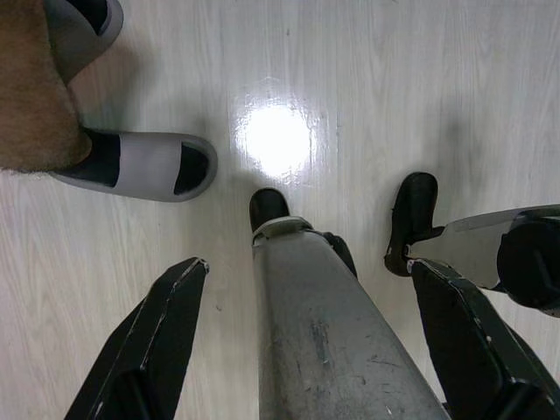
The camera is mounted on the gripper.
Where along the depth axis is the pale wood floor at (367,97), counting from the camera? A rough figure will do. -> About 60 centimetres
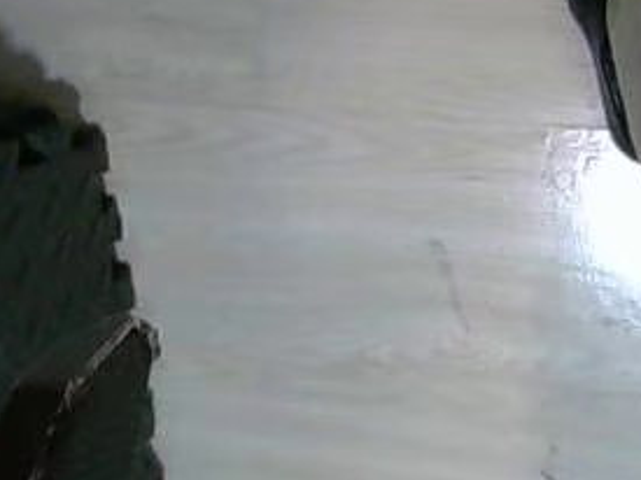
Where along the depth axis is point (388,464), counting from the camera? A rough figure will do. -> About 72 centimetres
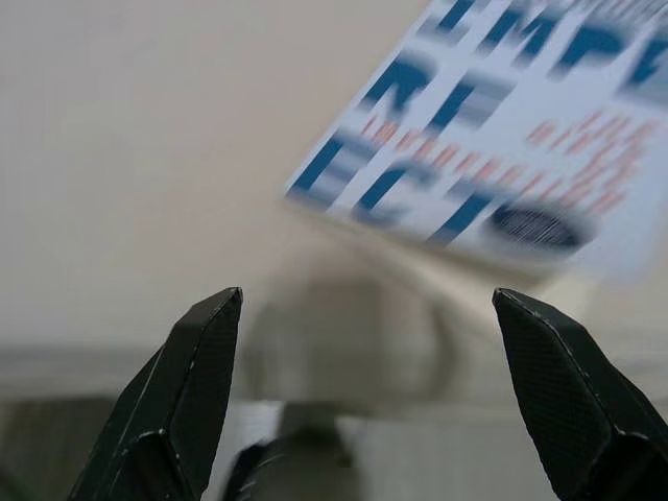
Where along the depth axis is point (201,389), counting from the camera? A rough figure will do. -> About 8 centimetres
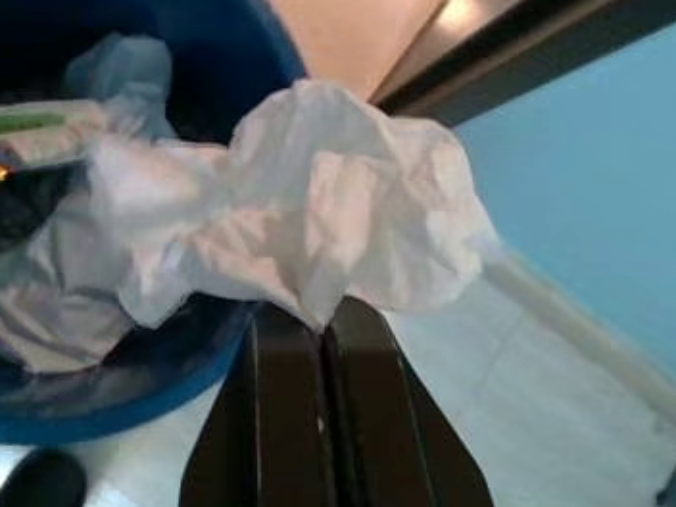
Where along the depth axis is point (289,212), counting from the camera? A rough figure will do. -> About 11 centimetres
